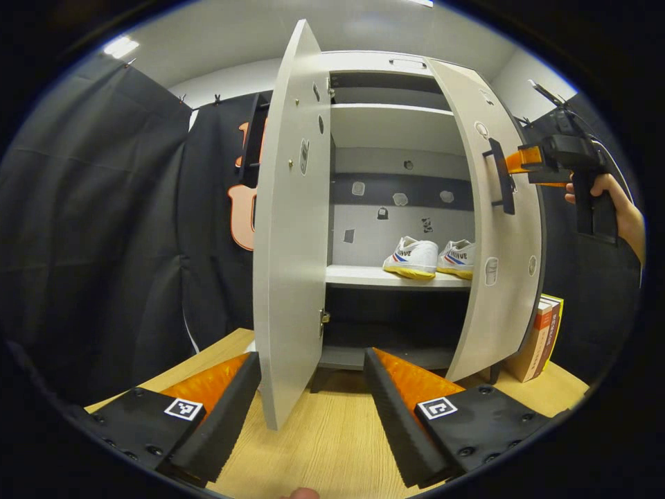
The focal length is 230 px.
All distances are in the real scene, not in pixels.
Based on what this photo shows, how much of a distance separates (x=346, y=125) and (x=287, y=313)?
22.85 inches

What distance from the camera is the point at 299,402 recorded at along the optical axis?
1.177 ft

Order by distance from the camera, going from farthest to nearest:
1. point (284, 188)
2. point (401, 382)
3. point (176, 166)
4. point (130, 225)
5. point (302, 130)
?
point (176, 166), point (130, 225), point (302, 130), point (284, 188), point (401, 382)

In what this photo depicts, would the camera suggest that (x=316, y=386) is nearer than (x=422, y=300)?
Yes

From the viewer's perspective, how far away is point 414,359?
43.6 centimetres

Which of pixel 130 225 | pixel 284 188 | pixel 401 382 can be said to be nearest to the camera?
pixel 401 382

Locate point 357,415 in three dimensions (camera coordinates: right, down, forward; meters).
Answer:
(0.063, 0.377, 0.324)

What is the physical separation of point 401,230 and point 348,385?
1.728 ft

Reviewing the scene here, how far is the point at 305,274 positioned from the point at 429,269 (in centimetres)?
23.4

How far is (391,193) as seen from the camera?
673mm

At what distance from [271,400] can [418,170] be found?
0.76 m

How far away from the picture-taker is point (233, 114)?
890mm

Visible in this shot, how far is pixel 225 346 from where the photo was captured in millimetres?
662

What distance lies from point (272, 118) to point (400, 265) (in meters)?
0.35

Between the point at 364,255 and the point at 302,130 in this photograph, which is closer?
the point at 302,130

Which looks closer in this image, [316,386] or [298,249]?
[298,249]

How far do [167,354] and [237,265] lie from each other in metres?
0.59

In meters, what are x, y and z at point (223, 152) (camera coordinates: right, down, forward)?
(-0.516, -0.544, 0.882)

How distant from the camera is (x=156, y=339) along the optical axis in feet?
2.04

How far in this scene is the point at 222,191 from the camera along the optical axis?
88.6 centimetres

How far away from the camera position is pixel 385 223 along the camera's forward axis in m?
0.68

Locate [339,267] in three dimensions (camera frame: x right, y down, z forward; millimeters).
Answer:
(18, 55, 581)

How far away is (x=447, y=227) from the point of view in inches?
25.65
